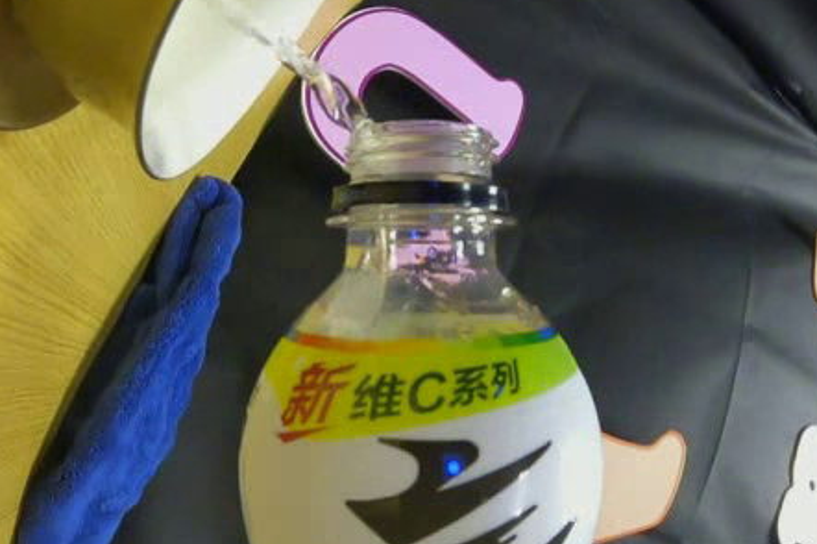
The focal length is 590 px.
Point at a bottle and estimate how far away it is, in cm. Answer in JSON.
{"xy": [424, 428], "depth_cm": 7.7}
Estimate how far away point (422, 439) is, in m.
0.077
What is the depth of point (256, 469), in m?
0.086
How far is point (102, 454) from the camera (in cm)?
36.3
